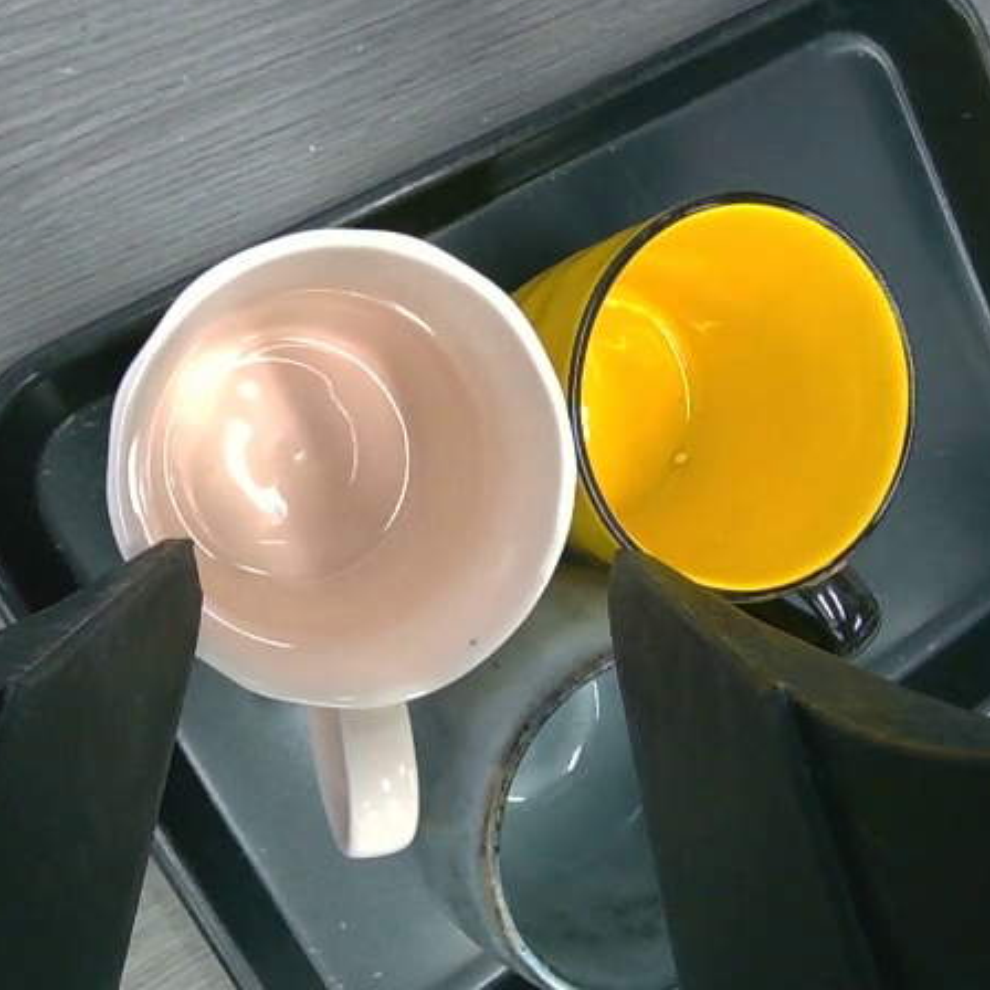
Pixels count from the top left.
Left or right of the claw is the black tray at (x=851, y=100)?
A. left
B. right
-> B
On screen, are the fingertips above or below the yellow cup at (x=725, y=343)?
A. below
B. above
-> A
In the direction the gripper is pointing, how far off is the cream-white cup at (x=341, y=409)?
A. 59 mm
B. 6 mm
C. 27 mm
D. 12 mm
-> A
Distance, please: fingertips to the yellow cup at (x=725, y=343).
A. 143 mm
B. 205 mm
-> A
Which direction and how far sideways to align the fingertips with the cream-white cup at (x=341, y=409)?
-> Left by 15 mm
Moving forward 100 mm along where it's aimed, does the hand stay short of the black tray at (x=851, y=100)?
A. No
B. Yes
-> B
